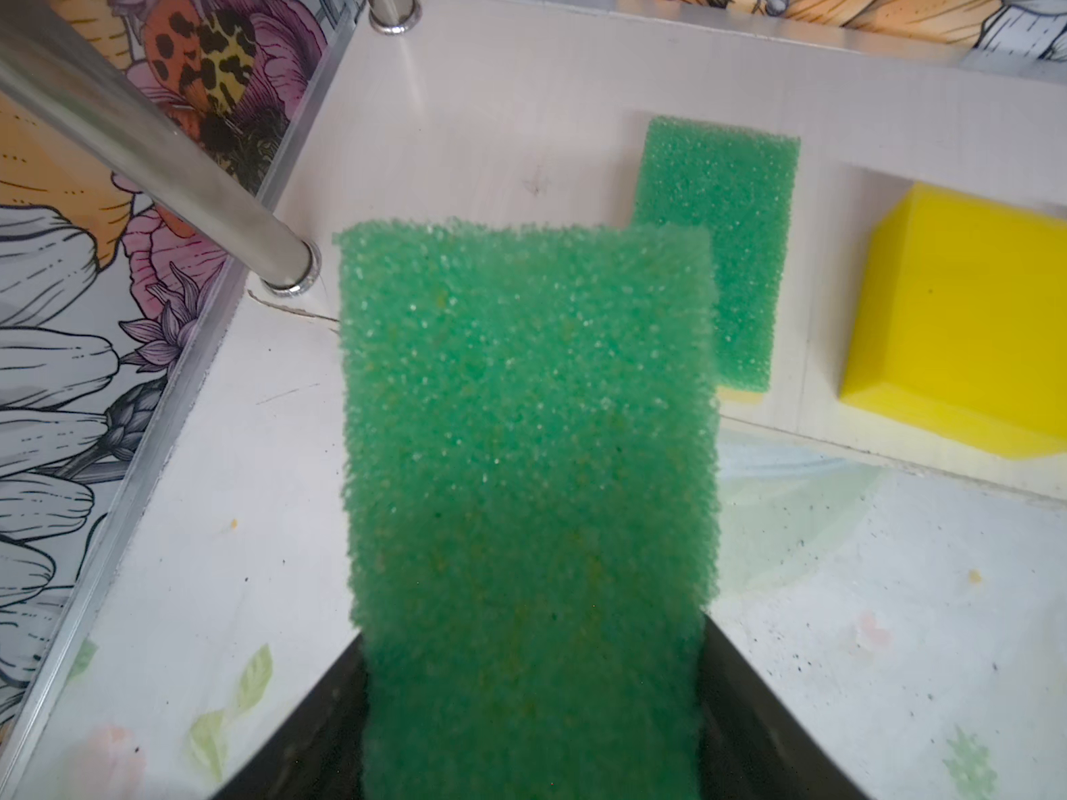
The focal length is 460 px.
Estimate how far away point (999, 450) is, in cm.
18.0
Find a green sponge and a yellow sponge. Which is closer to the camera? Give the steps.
Green sponge: at (528, 363), depth ~ 7.4 cm
Yellow sponge: at (974, 346), depth ~ 16.8 cm
Comparison: 7.4 < 16.8
Closer to the camera: green sponge
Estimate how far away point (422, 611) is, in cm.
7.3
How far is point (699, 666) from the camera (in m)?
0.08
